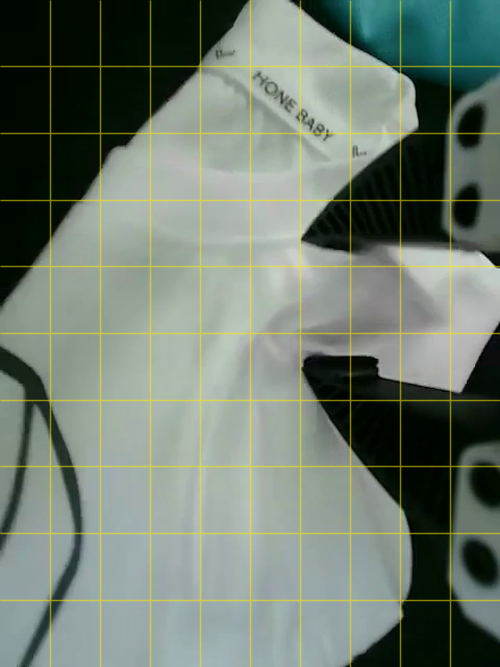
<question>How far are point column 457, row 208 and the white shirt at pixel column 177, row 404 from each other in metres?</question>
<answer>0.087</answer>
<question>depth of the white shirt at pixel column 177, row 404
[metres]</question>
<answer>0.135</answer>
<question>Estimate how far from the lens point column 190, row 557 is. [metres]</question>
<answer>0.133</answer>
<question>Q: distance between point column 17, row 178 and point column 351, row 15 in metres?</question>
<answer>0.118</answer>
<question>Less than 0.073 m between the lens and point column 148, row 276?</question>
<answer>no</answer>
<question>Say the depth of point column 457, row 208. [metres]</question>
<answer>0.085</answer>
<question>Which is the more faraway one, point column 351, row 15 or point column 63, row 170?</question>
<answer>point column 351, row 15</answer>
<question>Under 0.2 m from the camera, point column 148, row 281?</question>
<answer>yes</answer>
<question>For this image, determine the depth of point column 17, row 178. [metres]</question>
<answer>0.130</answer>
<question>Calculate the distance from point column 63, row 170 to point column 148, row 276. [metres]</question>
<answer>0.038</answer>
